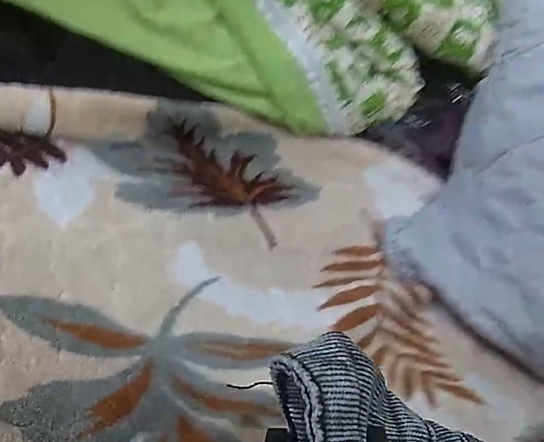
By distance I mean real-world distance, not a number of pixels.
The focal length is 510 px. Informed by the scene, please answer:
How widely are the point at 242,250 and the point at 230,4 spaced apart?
184 mm

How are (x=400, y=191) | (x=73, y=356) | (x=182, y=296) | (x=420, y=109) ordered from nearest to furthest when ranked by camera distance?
(x=73, y=356) < (x=182, y=296) < (x=400, y=191) < (x=420, y=109)

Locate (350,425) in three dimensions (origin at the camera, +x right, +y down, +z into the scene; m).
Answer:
(0.018, 0.046, 0.108)

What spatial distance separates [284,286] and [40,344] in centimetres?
15.5

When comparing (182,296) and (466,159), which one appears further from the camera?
(466,159)

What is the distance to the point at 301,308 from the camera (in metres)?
0.309

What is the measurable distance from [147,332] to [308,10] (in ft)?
0.918

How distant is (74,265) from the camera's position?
26.1 centimetres

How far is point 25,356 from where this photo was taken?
0.686 feet

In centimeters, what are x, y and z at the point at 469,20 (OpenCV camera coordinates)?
(18.5, -20.4, 44.6)

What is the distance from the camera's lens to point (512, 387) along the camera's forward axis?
35.3cm

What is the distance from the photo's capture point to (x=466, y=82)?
50.0cm

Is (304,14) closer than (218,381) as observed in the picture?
No

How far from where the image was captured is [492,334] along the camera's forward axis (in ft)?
1.188

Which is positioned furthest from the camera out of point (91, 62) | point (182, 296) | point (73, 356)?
point (91, 62)

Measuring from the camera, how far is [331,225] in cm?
38.8

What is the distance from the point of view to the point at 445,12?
0.436 meters

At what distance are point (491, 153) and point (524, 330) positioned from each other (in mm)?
159

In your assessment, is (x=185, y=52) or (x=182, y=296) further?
(x=185, y=52)

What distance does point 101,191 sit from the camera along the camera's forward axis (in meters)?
0.311

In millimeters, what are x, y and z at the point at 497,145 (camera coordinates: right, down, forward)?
(193, -72, 412)

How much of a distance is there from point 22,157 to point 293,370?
0.257 m

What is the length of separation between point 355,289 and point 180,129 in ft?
0.562
